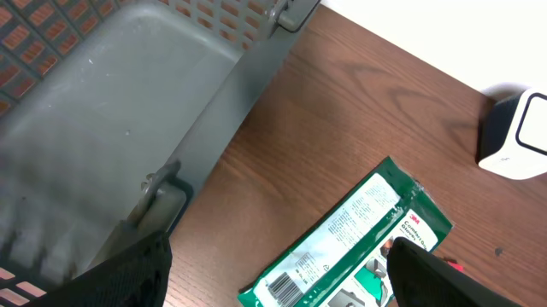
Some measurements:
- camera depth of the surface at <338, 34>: 49.2 cm
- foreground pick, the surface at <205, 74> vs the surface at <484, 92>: the surface at <205, 74>
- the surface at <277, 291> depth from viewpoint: 34.4 cm
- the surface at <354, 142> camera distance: 43.5 cm
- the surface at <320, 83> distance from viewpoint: 45.5 cm
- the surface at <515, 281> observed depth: 41.5 cm
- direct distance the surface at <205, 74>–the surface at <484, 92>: 49.9 cm
